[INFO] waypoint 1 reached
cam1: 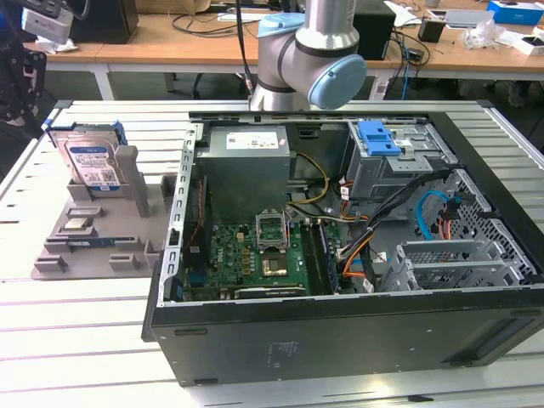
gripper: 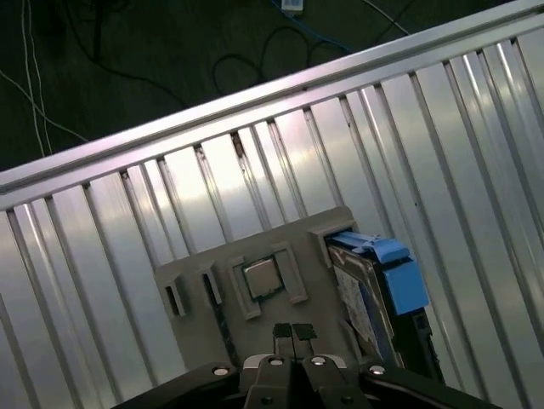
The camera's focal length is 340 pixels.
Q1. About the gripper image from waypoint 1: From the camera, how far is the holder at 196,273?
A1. 33.5 cm.

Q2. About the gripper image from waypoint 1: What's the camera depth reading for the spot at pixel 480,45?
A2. 35.8 cm.

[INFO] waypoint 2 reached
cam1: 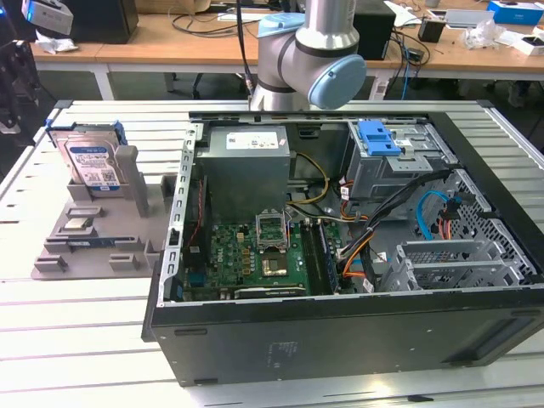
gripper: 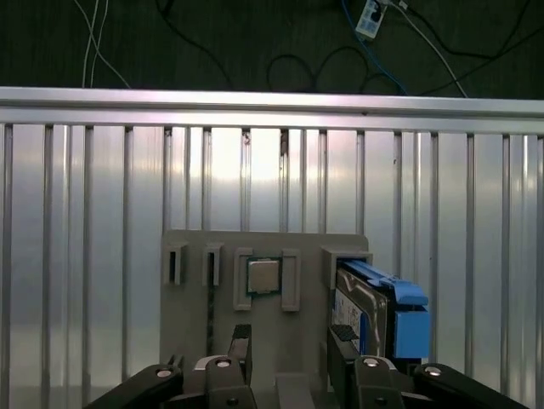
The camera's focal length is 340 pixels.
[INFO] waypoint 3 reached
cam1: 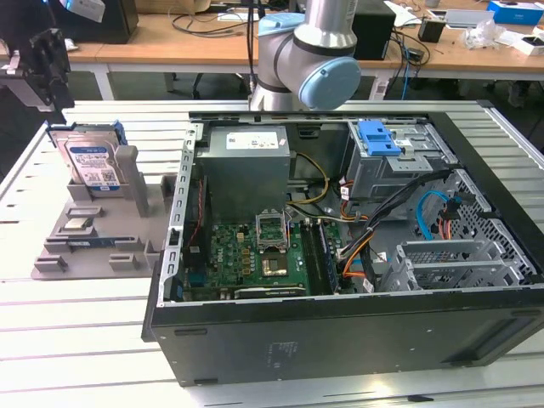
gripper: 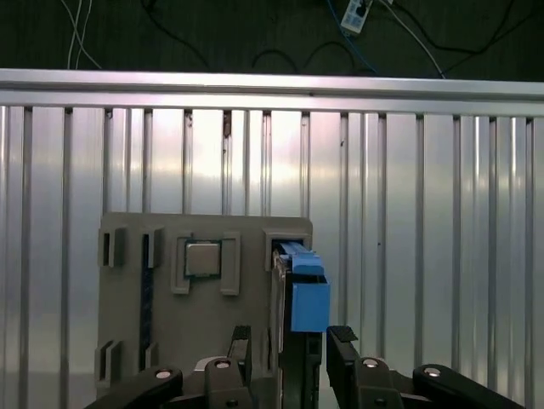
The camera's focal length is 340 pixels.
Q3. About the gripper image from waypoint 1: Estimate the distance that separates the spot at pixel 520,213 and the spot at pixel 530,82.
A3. 14.4 cm.

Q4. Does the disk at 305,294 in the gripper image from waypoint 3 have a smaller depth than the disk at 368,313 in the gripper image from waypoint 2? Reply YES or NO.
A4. YES.

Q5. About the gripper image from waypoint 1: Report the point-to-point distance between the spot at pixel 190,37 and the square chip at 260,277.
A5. 112.2 cm.

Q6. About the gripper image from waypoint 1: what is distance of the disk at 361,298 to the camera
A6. 24.2 cm.

